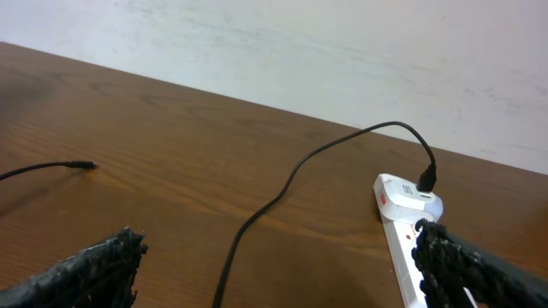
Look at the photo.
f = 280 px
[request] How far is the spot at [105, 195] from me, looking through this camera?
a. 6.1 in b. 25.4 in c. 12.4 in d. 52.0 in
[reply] c
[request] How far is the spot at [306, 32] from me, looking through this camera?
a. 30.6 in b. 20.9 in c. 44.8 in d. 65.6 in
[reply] b
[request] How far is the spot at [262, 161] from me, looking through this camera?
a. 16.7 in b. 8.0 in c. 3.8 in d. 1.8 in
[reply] a
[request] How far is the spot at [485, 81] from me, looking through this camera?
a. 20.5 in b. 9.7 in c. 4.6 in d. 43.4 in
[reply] a
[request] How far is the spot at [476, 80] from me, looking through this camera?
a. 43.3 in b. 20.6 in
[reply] b
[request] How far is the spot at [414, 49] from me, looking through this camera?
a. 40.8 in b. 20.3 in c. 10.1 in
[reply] b
